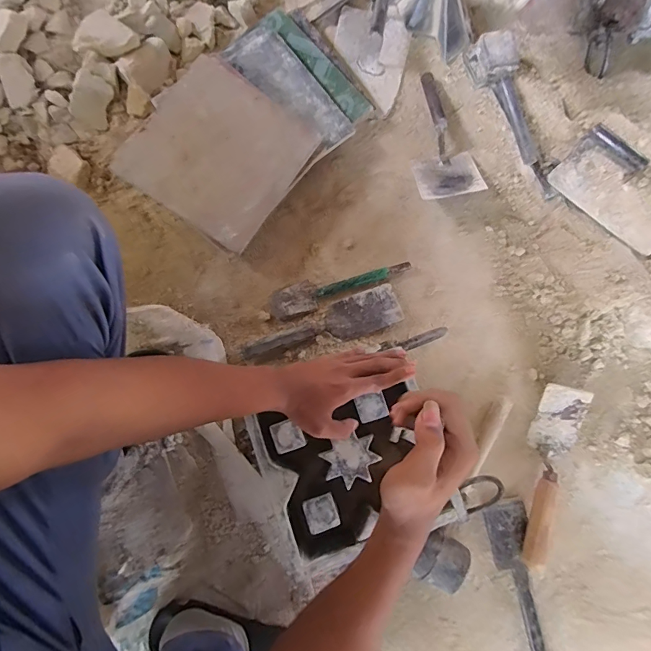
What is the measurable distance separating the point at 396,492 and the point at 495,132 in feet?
2.336

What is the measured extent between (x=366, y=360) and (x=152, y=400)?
27.3 centimetres

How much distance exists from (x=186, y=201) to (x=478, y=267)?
499mm

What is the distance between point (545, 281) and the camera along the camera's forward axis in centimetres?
68.6

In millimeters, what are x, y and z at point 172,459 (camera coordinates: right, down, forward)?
(-244, 213, 656)

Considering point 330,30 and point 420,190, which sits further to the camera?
point 330,30

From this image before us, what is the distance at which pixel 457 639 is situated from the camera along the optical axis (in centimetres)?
60.7

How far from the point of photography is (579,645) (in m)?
0.605

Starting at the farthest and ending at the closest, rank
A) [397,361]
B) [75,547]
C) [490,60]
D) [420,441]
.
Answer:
[490,60] > [397,361] > [75,547] > [420,441]

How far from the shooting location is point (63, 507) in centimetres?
39.6

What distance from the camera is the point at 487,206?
74.2 centimetres

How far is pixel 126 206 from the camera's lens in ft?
2.408

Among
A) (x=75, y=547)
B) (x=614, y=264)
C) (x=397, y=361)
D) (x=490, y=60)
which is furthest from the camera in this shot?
(x=490, y=60)

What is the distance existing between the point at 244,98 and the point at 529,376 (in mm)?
665

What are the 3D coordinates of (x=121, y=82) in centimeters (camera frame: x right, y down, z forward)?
(-36.3, -43.4, 73.4)

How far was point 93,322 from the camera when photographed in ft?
1.092

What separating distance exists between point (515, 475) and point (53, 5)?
1.099 metres

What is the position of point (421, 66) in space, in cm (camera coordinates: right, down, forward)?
(18.6, -50.4, 80.1)

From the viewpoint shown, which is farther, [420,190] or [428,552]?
[420,190]

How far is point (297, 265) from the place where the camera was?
28.52 inches

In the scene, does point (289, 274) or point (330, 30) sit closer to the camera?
point (289, 274)

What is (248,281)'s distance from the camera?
71.6cm

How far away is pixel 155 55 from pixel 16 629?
0.839 metres
